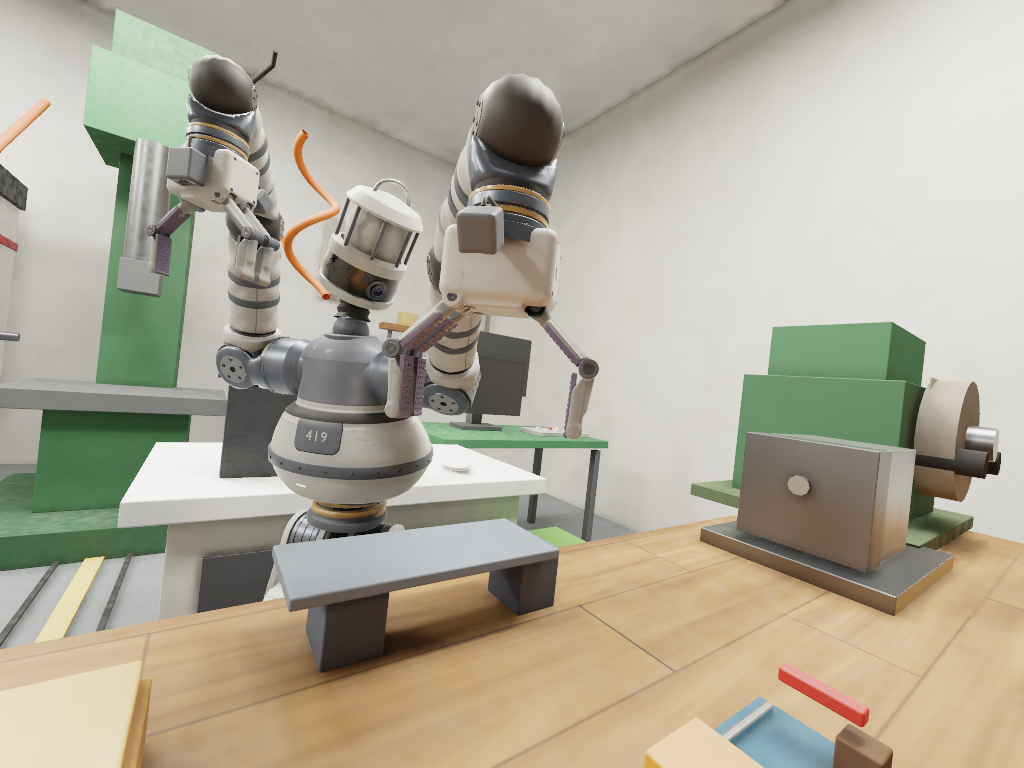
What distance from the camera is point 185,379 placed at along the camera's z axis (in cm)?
404.4

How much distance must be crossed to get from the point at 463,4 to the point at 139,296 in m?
3.064

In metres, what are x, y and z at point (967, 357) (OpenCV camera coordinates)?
(2.179, -0.127, 2.025)

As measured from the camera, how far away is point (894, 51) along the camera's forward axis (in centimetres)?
235.6

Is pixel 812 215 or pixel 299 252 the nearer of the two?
pixel 812 215

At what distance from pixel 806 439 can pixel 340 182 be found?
5.248 metres

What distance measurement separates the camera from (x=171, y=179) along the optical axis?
477mm

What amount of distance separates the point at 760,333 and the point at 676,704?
295.3 centimetres

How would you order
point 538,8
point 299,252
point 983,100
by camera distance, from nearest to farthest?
1. point 983,100
2. point 538,8
3. point 299,252

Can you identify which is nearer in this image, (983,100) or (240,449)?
(240,449)

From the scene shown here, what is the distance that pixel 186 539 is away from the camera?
40.50 inches

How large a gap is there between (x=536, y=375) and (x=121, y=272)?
11.185 ft

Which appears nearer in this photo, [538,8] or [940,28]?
[940,28]

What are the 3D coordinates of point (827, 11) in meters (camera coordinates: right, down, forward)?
(1.972, -2.329, 2.647)

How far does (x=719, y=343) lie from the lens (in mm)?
3021

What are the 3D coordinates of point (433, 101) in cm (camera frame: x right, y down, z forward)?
(-79.7, -286.7, 429.7)

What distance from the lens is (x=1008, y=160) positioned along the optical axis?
197.4 cm

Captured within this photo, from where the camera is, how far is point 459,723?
0.293 metres

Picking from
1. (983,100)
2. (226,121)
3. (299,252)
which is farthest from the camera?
(299,252)

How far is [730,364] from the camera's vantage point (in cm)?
294.4

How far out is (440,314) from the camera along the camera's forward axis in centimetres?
31.1

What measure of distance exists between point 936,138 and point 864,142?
0.321 m

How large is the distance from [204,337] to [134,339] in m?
1.517
